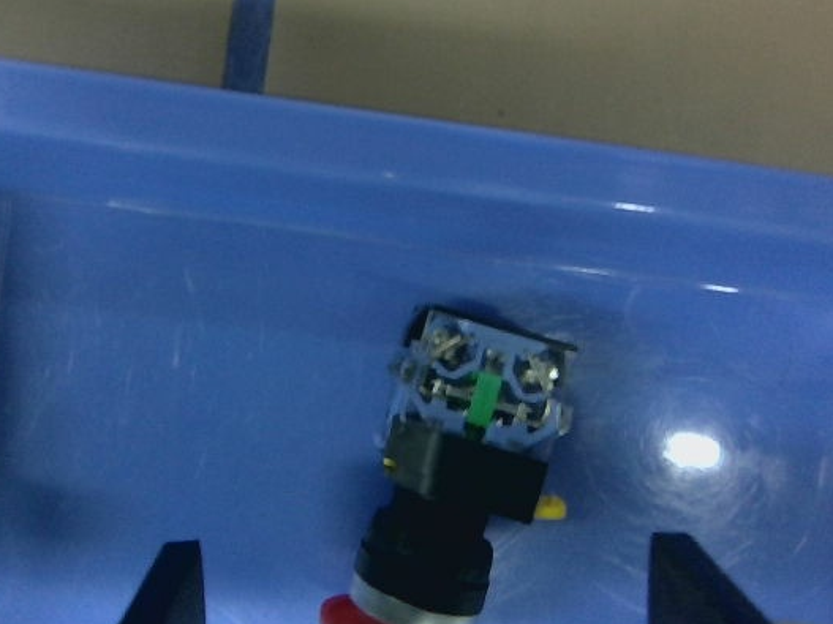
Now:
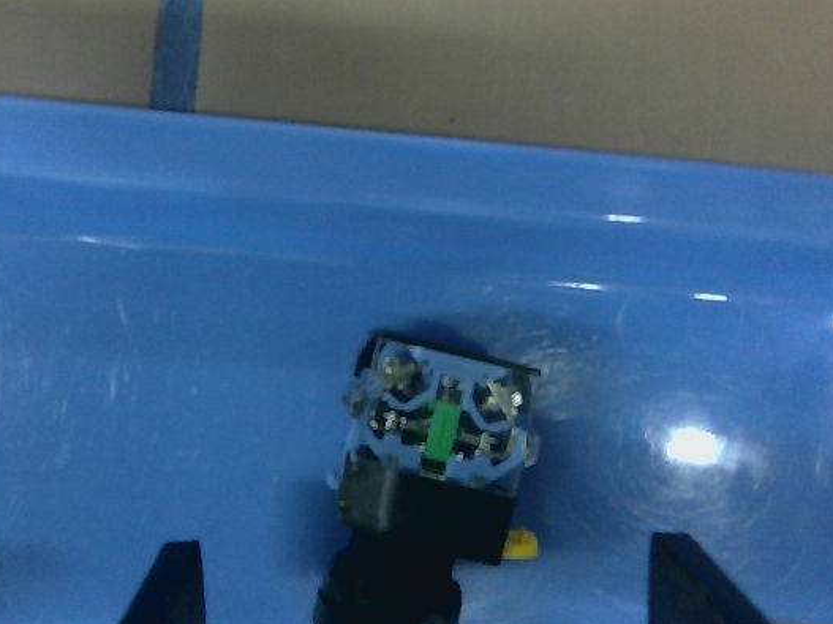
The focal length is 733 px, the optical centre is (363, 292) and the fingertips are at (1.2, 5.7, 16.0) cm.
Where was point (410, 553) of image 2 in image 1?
[449, 509]
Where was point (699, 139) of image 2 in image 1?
[727, 141]
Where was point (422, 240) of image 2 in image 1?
[471, 224]
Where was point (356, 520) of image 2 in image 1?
[401, 477]
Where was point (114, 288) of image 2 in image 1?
[182, 256]
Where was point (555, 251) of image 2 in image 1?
[589, 239]
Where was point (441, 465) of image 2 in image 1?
[482, 429]
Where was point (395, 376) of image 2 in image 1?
[443, 347]
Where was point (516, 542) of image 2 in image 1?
[546, 504]
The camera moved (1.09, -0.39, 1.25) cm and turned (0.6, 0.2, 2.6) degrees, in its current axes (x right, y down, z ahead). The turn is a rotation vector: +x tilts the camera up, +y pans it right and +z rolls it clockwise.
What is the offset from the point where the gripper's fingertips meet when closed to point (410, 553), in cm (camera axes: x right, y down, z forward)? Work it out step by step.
In image 1: (449, 509)
Lens distortion: small
Corrected for the turn = (449, 509) rotated by (-0.6, -0.2, -2.6) degrees = (457, 513)
Parallax in x = 457 - 410 = 47 px
Pixels from centre = 457 - 363 = 94 px
Depth = (focal length × move right - pixels from centre × move ahead) / parallax = (733 × 1.09 - 94 × 1.25) / 47 = (798.97 - 117.5) / 47 = 681.47 / 47 = 14.5 cm
Right of the camera = (x - centre x) × depth / focal length = (410 - 363) × 14.5 / 733 = 0.9 cm
Down from the camera = (y - centre y) × depth / focal length = (553 - 292) × 14.5 / 733 = 5.2 cm
Offset = (right, down, depth) - fingertips = (0.9, 5.2, 14.5) - (1.2, 5.7, 16.0) = (-0.3, -0.5, -1.5) cm
Between the fingers? yes
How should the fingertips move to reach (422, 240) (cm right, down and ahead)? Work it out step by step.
In image 1: (471, 224)
Lens distortion: small
Corrected for the turn = (471, 224) rotated by (-0.6, -0.2, -2.6) degrees = (465, 227)
Parallax in x = 465 - 422 = 43 px
Pixels from centre = 465 - 363 = 102 px
Depth = (focal length × move right - pixels from centre × move ahead) / parallax = (733 × 1.09 - 102 × 1.25) / 43 = (798.97 - 127.5) / 43 = 671.47 / 43 = 15.6 cm
Right of the camera = (x - centre x) × depth / focal length = (422 - 363) × 15.6 / 733 = 1.3 cm
Down from the camera = (y - centre y) × depth / focal length = (240 - 292) × 15.6 / 733 = -1.1 cm
Offset = (right, down, depth) - fingertips = (1.3, -1.1, 15.6) - (1.2, 5.7, 16.0) = (0.1, -6.8, -0.4) cm
Between the fingers? no
